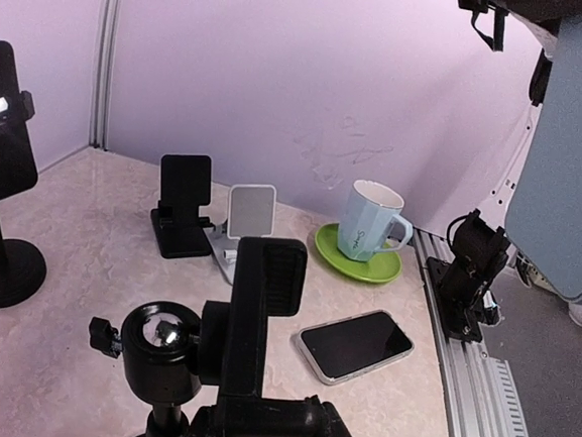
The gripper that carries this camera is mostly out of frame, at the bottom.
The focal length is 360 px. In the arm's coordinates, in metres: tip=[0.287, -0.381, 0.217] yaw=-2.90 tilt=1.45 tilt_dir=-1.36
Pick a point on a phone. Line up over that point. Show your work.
Phone: at (345, 348)
Where the gripper would land: below the picture
Offset right in the picture ~ 0.143 m
Offset up in the picture ~ 0.208 m
Picture right, in the arm's axes = (cos(yaw), sin(yaw)) = (cos(-2.90), sin(-2.90)) = (-0.971, -0.239)
Picture up, in the arm's axes = (-sin(yaw), cos(yaw)) = (0.239, -0.971)
Move = offset right * picture right + offset up * picture up = 0.143 * (-0.971, -0.239) + 0.208 * (0.239, -0.971) = (-0.089, -0.236) m
New position = tip + move = (0.287, -0.381) + (-0.089, -0.236) = (0.198, -0.617) m
Distance to move = sqrt((-0.089)**2 + (-0.236)**2) = 0.252 m
Lined up to begin with (within 0.02 m)? 0.252 >= 0.02, so no
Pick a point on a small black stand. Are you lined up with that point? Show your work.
Small black stand: at (186, 174)
Where the gripper would land: below the picture
Offset right in the picture ~ -0.076 m
Offset up in the picture ~ 0.378 m
Picture right, in the arm's axes = (cos(yaw), sin(yaw)) = (cos(-2.90), sin(-2.90)) = (-0.971, -0.239)
Picture up, in the arm's axes = (-sin(yaw), cos(yaw)) = (0.239, -0.971)
Move = offset right * picture right + offset up * picture up = -0.076 * (-0.971, -0.239) + 0.378 * (0.239, -0.971) = (0.164, -0.349) m
New position = tip + move = (0.287, -0.381) + (0.164, -0.349) = (0.451, -0.730) m
Distance to move = sqrt(0.164**2 + (-0.349)**2) = 0.386 m
Lined up (within 0.02 m)? 0.386 >= 0.02, so no
